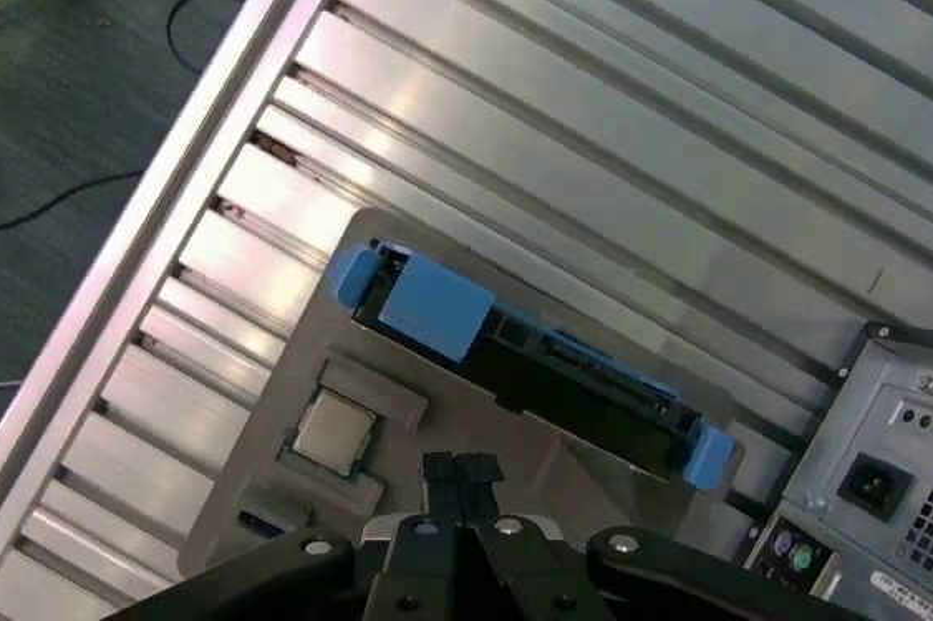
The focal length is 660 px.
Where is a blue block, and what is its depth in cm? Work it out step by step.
Pixel: (435, 307)
Edges: (394, 284), (477, 329)
Size in the image = √((477 - 394)² + (329 - 284)²) = 94 px
Actual size ≈ 2.6 cm
Depth = focal length · actual size / size in the image = 660 · 2.6 / 94 = 18.3 cm
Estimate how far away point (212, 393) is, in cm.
33.6
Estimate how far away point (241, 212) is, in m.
0.348
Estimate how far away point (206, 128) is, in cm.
34.4
